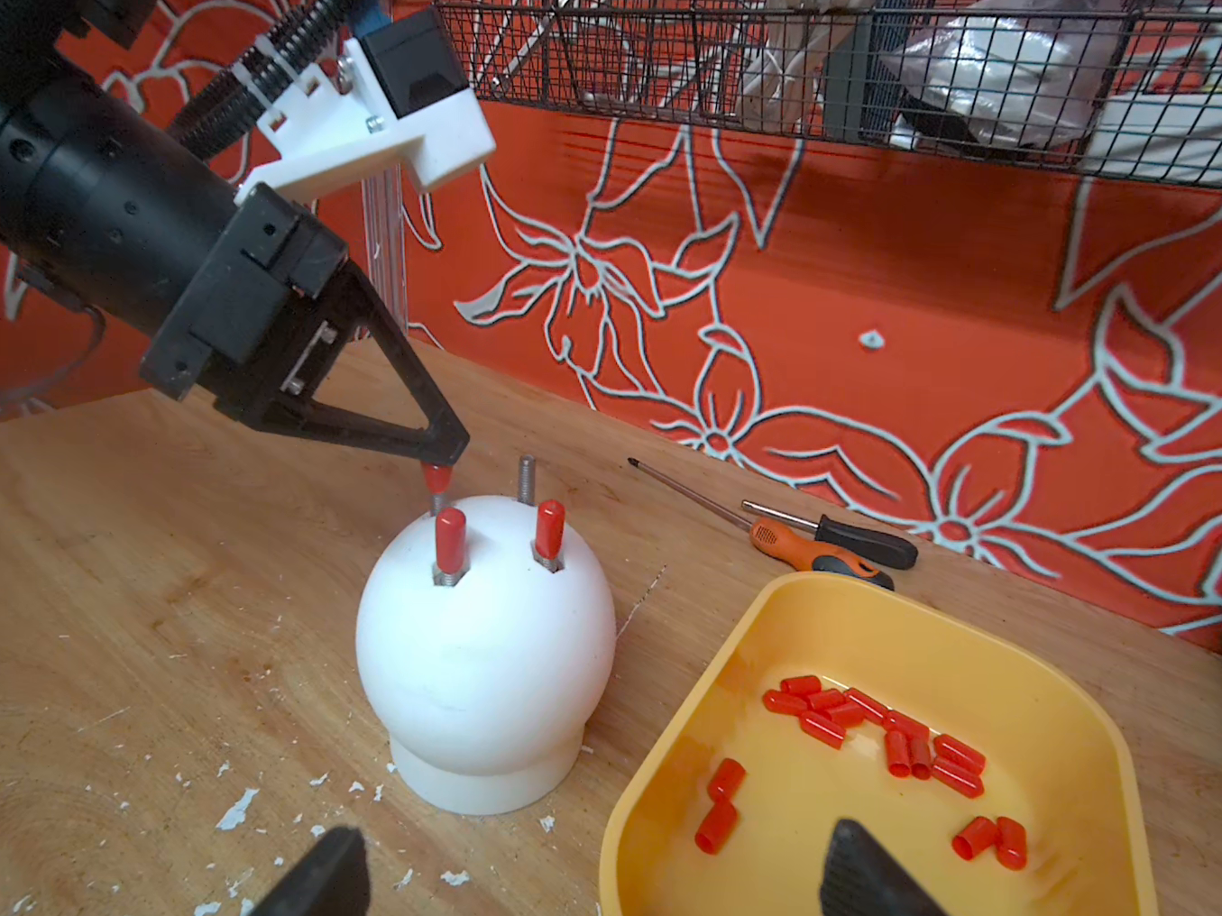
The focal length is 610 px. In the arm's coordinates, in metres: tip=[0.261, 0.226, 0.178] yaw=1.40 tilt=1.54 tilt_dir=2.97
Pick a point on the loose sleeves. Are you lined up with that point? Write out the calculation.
Loose sleeves: pixel (898, 755)
Spot straight below the gripper: below the image
Gap right in the image ≈ 0.173 m
Gap up in the image ≈ 0.165 m
Image right, in the arm's axes = (cos(yaw), sin(yaw)) = (cos(1.40), sin(1.40)) = (0.170, 0.985)
Image up, in the arm's axes = (-sin(yaw), cos(yaw)) = (-0.985, 0.170)
Move = gap right * image right + gap up * image up = 0.173 * (0.170, 0.985) + 0.165 * (-0.985, 0.170) = (-0.133, 0.198) m
New position = tip + move = (0.261, 0.226) + (-0.133, 0.198) = (0.128, 0.424) m
Distance to move = sqrt((-0.133)^2 + 0.198^2) = 0.239 m
Lined up (within 0.02 m)? 0.239 >= 0.02, so no
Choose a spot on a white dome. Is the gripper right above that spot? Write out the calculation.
White dome: pixel (488, 656)
Spot straight below the gripper: below the image
Gap right in the image ≈ -0.036 m
Gap up in the image ≈ 0.123 m
Image right, in the arm's axes = (cos(yaw), sin(yaw)) = (cos(1.40), sin(1.40)) = (0.170, 0.985)
Image up, in the arm's axes = (-sin(yaw), cos(yaw)) = (-0.985, 0.170)
Move = gap right * image right + gap up * image up = -0.036 * (0.170, 0.985) + 0.123 * (-0.985, 0.170) = (-0.127, -0.015) m
New position = tip + move = (0.261, 0.226) + (-0.127, -0.015) = (0.134, 0.211) m
Distance to move = sqrt((-0.127)^2 + (-0.015)^2) = 0.128 m
Lined up (within 0.02 m)? 0.128 >= 0.02, so no
